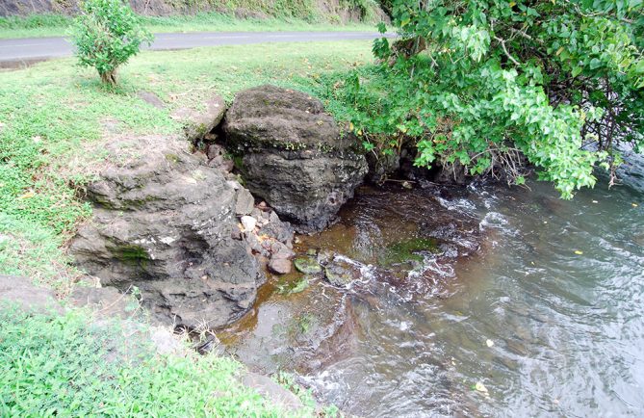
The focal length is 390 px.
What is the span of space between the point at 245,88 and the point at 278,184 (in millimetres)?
2834

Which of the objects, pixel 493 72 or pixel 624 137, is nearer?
pixel 493 72

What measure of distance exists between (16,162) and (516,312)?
338 inches

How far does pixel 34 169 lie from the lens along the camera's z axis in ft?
19.5

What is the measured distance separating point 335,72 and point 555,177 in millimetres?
8001

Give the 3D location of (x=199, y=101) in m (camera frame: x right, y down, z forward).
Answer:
(-2.75, -2.41, 8.70)

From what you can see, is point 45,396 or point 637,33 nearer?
point 45,396

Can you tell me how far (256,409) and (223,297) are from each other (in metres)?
3.32

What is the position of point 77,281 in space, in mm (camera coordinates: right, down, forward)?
(-3254, 967, 5148)

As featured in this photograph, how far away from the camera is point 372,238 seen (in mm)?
8562

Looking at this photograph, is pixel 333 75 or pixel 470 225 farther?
pixel 333 75

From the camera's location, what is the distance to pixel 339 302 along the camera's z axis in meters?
6.78

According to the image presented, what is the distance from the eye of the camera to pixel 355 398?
5281 mm

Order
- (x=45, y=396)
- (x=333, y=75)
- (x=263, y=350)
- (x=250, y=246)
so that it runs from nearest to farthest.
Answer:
(x=45, y=396), (x=263, y=350), (x=250, y=246), (x=333, y=75)

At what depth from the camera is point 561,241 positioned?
8.89 meters

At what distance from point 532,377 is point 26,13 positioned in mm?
19522

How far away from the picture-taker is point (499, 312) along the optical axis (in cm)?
689

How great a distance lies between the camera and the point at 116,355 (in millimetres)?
3250

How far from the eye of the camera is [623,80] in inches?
237

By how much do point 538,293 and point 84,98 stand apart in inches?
376

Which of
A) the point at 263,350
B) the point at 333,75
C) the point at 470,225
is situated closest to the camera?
the point at 263,350

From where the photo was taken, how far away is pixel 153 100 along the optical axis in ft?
27.1

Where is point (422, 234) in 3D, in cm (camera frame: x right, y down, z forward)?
(228, 58, 883)
